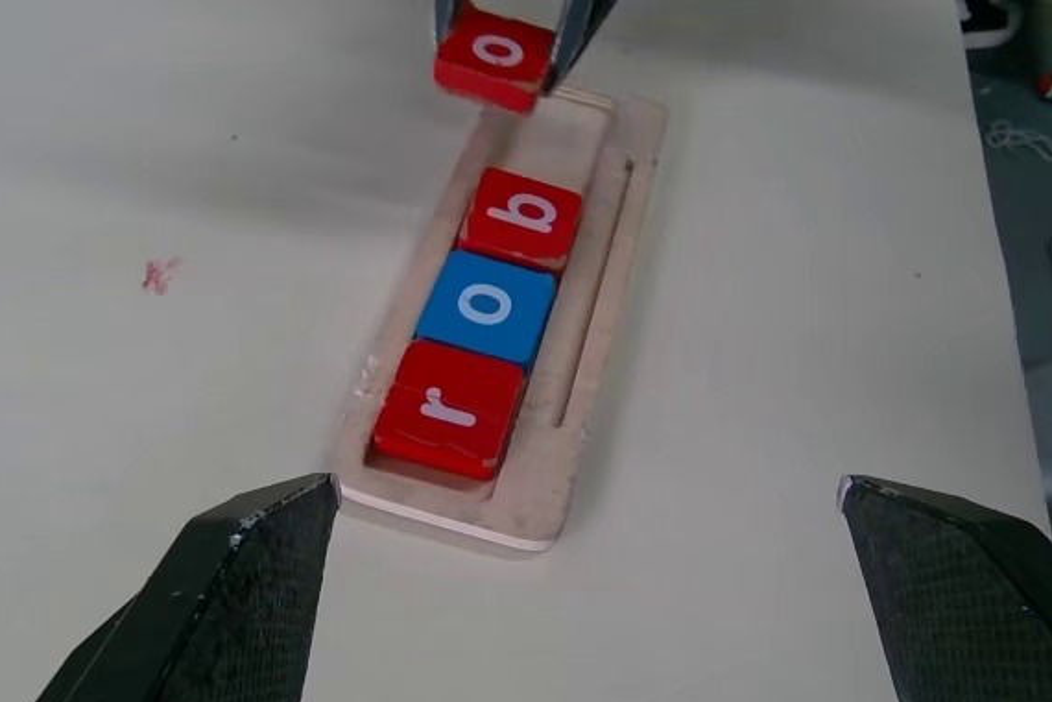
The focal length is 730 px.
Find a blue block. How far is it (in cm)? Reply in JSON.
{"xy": [488, 305], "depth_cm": 19.8}
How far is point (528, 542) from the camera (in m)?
0.174
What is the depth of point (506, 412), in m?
0.184
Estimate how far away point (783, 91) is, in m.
0.266
